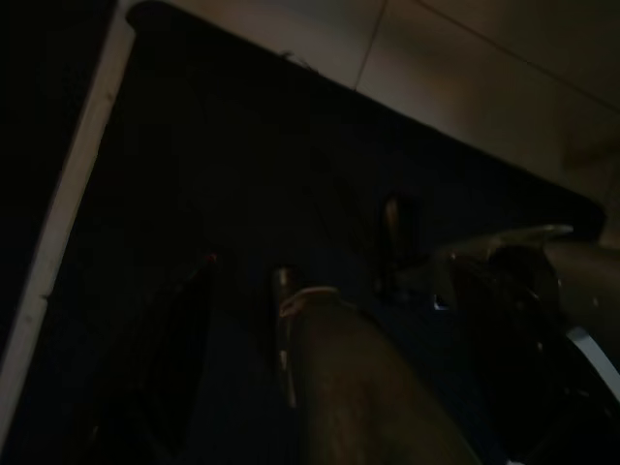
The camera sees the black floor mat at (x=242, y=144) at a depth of 599 mm.
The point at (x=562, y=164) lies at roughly 739 mm from the camera.
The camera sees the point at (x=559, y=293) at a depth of 284 mm.
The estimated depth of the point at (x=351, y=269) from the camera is 640 mm.
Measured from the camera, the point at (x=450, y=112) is 689 mm away.
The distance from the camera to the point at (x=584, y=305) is 267 mm.
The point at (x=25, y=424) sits 547 mm from the camera.
